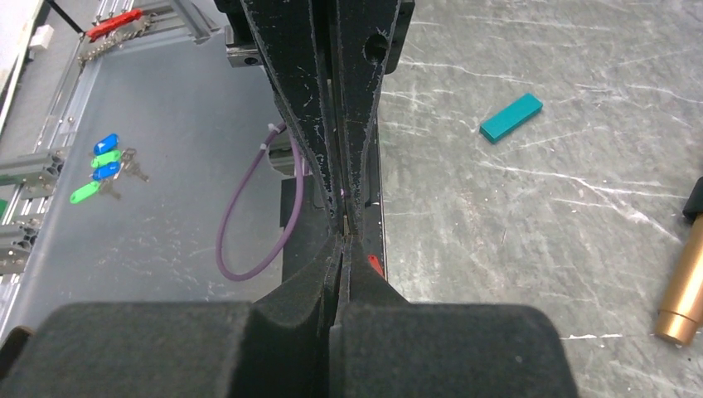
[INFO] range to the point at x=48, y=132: 611 millimeters
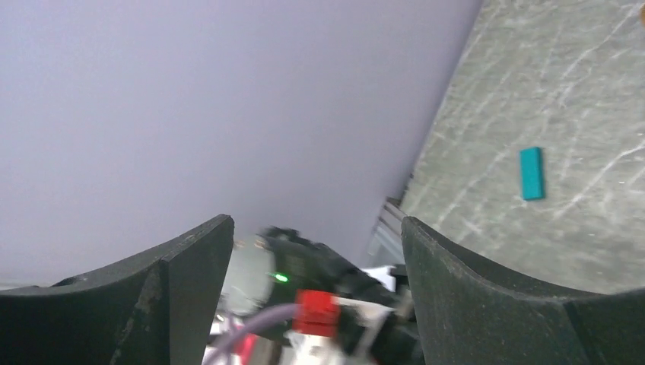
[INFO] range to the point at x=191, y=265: 104 millimeters
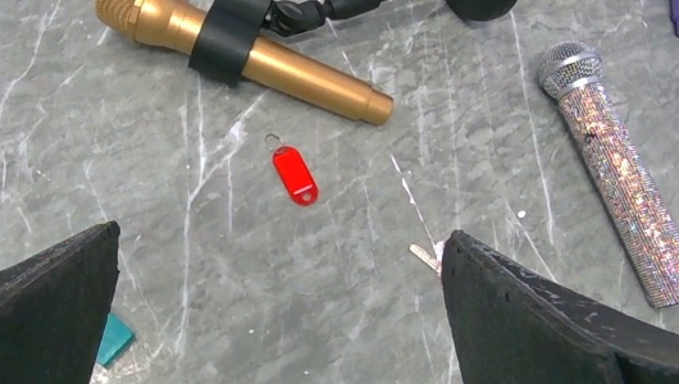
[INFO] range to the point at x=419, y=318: 397 millimeters
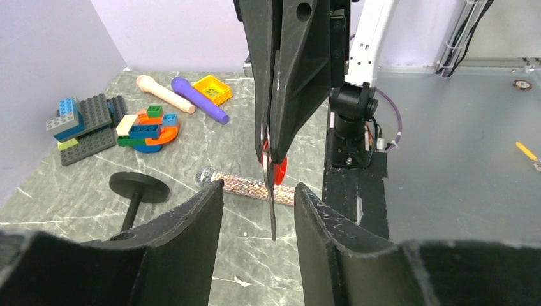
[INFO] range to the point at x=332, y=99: 533 millimeters
